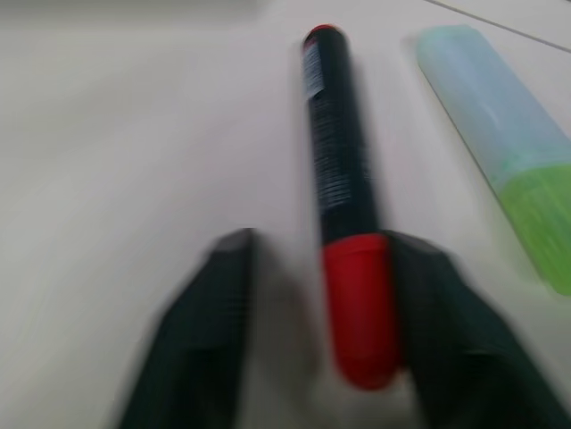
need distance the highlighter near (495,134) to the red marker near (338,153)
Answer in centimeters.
~5.7 cm
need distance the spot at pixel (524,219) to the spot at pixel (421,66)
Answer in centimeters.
~7.6 cm
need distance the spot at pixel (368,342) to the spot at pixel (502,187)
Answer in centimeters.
~6.8 cm
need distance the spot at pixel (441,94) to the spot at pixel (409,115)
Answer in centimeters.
~1.5 cm
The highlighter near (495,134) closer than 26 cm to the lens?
yes
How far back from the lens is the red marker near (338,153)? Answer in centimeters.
~9.8 cm
